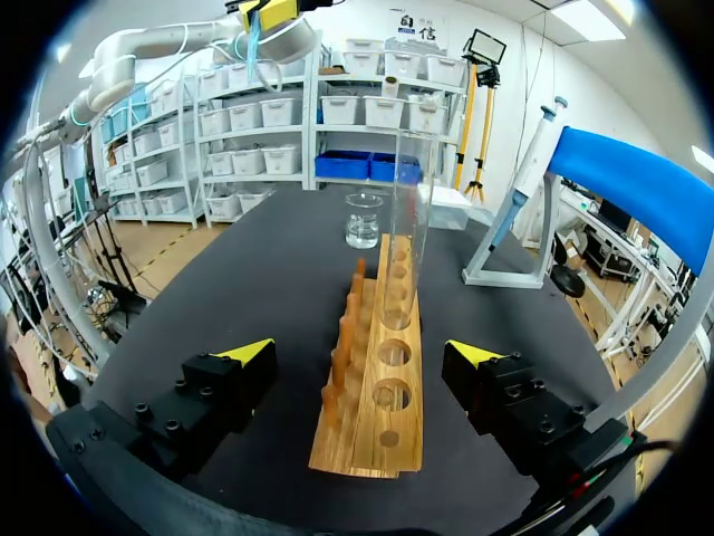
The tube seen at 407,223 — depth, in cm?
around 11.9 centimeters
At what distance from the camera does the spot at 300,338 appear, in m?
around 0.245 meters
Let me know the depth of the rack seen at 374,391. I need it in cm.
around 11.8 centimeters
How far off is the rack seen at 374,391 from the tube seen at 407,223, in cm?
around 9.4 centimeters
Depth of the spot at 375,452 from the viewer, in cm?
around 8.5 centimeters
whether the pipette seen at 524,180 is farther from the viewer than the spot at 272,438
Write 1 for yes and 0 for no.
1
